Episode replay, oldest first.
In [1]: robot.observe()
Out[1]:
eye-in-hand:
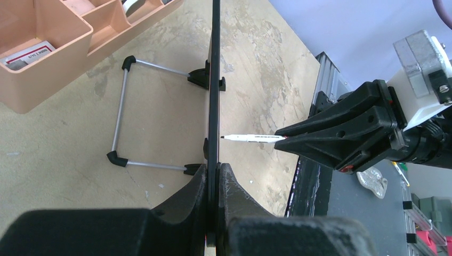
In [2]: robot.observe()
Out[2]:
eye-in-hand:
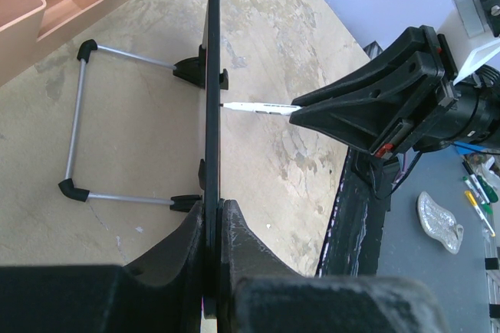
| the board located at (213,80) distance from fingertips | 2.3 inches |
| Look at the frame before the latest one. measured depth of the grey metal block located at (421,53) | 7.1 inches |
